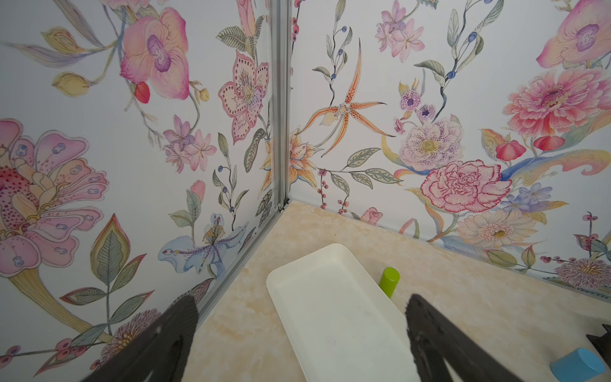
**How far left/right must the TCP travel to sit in line with the white tray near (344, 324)? Answer in a sentence.**
The arm's lateral step to align the jaws with the white tray is 0.076m right.

**Is the fingertip distance to the small green cylinder shorter than 0.2m? Return a boolean.**
false

**How far forward of the tool tip is the white tray, along the tool axis? Answer in a sentence.**
In the pointing direction, the distance still to close between the jaws and the white tray is 0.176m.

